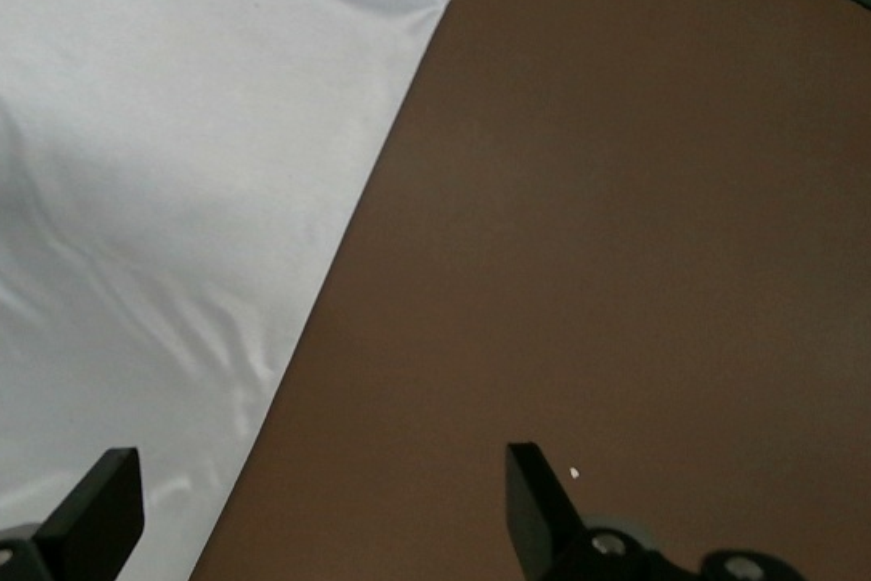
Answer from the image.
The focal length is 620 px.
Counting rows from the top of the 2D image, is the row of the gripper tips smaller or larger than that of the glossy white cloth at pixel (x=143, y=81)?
Larger

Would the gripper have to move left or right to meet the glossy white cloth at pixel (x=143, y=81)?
Left

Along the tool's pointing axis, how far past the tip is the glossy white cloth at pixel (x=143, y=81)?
0.387 meters

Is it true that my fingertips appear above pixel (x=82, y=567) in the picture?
Yes

